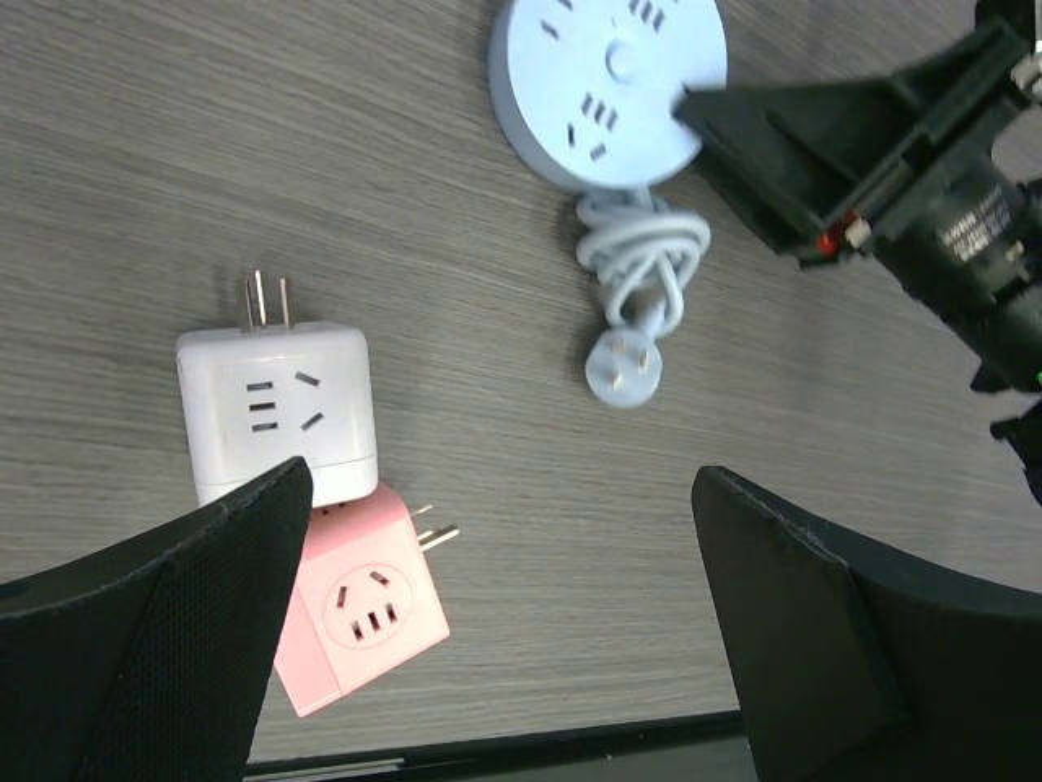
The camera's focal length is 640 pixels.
[request] If this picture were rotated 180 degrees, would the pale blue round socket end up to the right or left of the white plug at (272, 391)?
[reply] Left
[request] If paper is unrolled rightward across the image from beyond both, which of the pale blue round socket or the white plug vanishes under it first?
[reply] The white plug
